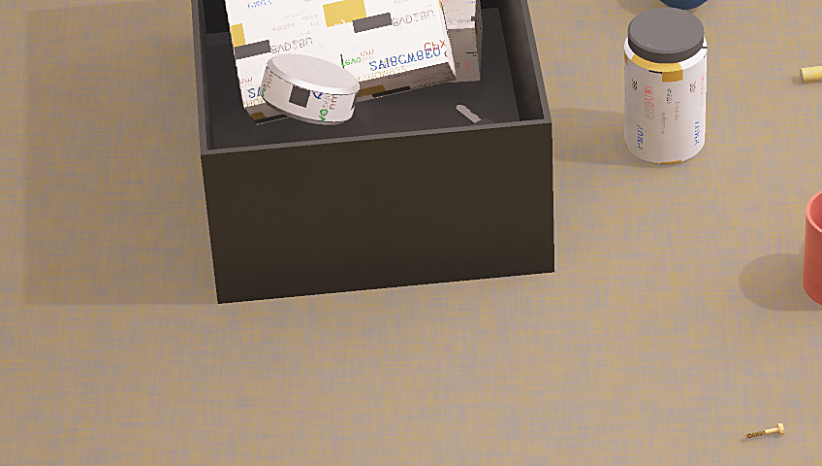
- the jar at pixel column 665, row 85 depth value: 273 centimetres
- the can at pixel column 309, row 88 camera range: 264 centimetres
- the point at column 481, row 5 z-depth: 298 centimetres
